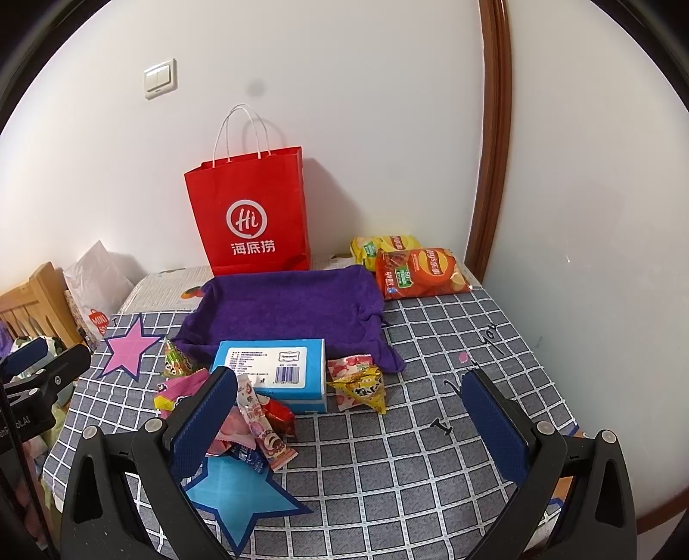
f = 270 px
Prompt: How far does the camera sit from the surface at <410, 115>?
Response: I'd say 50 centimeters.

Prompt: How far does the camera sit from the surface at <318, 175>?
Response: I'd say 56 centimeters.

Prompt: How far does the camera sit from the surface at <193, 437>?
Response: I'd say 7 centimeters.

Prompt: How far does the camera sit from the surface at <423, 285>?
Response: I'd say 50 centimeters.

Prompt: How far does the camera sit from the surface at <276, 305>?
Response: I'd say 50 centimeters.

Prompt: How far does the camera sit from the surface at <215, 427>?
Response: I'd say 8 centimeters.

